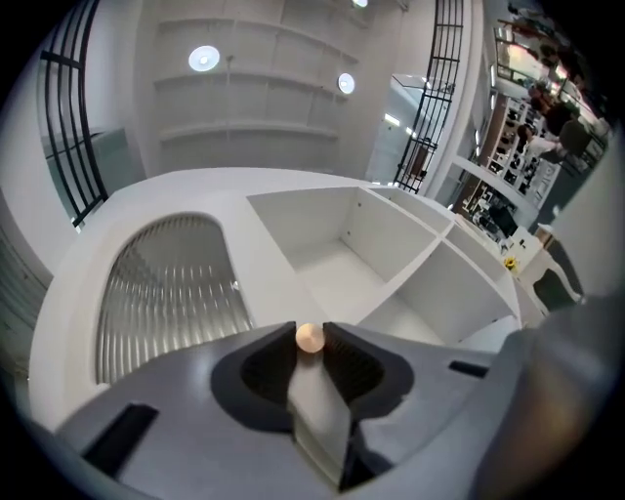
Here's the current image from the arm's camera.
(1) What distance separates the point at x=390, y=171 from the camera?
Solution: 5.18 metres.
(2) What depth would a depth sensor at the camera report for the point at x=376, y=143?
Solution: Estimated at 4.07 metres.
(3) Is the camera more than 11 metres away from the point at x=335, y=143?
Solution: nope
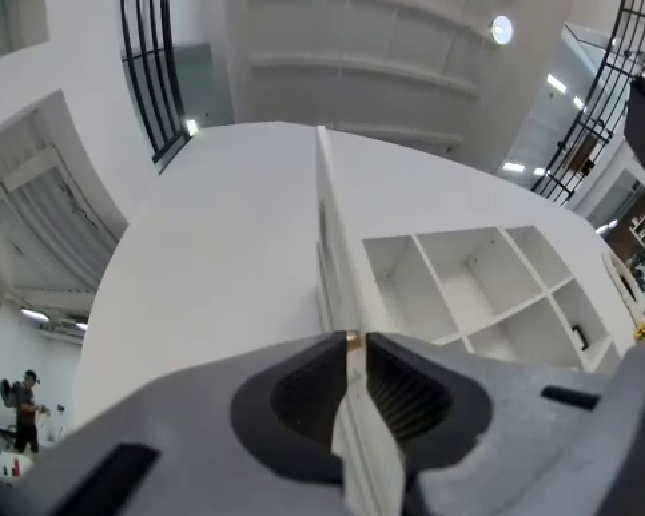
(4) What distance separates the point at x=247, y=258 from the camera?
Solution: 0.78 metres.
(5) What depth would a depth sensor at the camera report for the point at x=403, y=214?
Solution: Estimated at 0.95 metres.
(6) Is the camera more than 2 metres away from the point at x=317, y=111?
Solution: yep
